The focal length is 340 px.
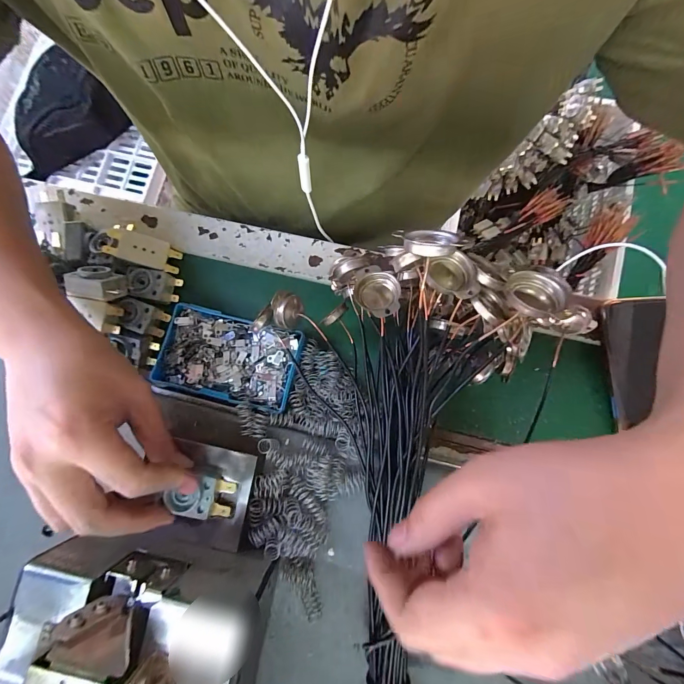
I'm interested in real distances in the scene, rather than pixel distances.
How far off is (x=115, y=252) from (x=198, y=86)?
5.90 inches

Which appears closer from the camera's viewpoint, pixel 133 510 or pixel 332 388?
pixel 133 510

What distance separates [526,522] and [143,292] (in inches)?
12.48

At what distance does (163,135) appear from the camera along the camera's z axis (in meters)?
0.29

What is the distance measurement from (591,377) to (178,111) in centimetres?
39.3

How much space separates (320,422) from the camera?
0.27m

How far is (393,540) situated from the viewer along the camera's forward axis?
169 millimetres

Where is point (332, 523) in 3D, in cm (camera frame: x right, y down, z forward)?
(-0.7, 13.5, 25.5)

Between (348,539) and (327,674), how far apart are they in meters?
0.09

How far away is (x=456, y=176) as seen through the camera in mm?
287

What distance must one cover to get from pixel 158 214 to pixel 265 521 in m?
0.29

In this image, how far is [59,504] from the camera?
0.582 ft

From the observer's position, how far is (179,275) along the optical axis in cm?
32.4

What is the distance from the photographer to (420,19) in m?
0.17

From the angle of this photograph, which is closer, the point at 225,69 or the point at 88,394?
the point at 88,394

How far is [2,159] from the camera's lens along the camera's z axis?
0.795ft

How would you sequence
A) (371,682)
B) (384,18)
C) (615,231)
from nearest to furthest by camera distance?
(384,18), (371,682), (615,231)

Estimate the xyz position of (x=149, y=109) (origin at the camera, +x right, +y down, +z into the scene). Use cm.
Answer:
(-15.0, -18.1, 26.7)

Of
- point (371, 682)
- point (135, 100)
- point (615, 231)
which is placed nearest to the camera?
point (371, 682)

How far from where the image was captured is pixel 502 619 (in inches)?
4.41

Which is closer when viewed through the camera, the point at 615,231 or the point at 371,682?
the point at 371,682

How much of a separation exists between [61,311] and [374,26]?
236 mm

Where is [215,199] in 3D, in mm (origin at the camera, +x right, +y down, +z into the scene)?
(-130, -146, 352)
